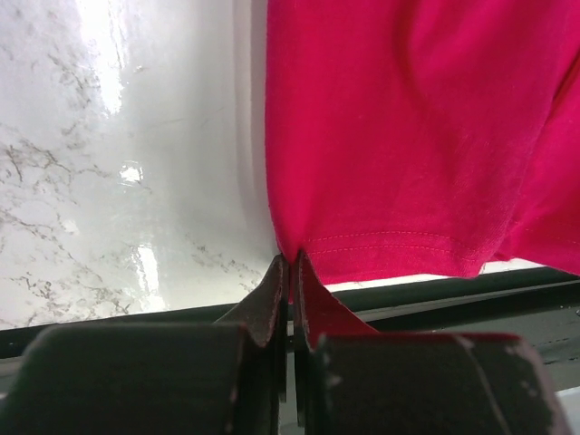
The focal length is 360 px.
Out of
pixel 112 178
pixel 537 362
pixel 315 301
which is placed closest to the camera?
pixel 537 362

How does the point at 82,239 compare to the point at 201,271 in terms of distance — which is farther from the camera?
the point at 201,271

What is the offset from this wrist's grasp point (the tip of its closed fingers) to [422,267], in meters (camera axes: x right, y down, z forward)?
(0.061, 0.004, 0.016)

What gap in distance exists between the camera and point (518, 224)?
0.168 metres

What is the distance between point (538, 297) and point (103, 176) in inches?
10.28

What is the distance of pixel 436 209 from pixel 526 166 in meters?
0.043

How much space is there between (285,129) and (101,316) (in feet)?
0.353

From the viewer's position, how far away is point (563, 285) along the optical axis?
0.773 ft

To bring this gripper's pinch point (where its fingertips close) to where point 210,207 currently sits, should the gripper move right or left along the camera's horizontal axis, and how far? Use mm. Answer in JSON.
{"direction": "left", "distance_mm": 29}

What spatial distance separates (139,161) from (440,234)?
12.7cm

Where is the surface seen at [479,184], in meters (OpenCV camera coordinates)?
(0.077, -0.014, 0.147)

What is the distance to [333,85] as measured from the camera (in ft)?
0.381

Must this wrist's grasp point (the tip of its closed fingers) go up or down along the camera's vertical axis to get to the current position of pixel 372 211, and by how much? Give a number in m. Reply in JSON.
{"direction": "up", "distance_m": 0.022}

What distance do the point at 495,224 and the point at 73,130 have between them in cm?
16.5

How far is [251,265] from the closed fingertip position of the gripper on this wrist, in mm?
17

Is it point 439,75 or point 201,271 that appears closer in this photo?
point 439,75

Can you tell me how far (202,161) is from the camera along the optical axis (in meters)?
0.119

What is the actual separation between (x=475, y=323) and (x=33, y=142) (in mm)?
238

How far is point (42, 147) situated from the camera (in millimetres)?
104

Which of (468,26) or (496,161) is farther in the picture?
(496,161)

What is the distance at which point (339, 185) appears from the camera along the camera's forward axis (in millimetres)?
138

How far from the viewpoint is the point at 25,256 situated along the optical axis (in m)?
0.122

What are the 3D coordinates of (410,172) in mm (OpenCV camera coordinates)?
(46, -18, 141)

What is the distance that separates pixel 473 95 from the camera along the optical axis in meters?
0.127

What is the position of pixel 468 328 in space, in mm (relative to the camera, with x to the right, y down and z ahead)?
(107, 68, 217)

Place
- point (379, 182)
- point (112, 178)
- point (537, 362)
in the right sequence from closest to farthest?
point (537, 362) < point (112, 178) < point (379, 182)

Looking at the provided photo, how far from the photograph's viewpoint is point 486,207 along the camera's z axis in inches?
5.98
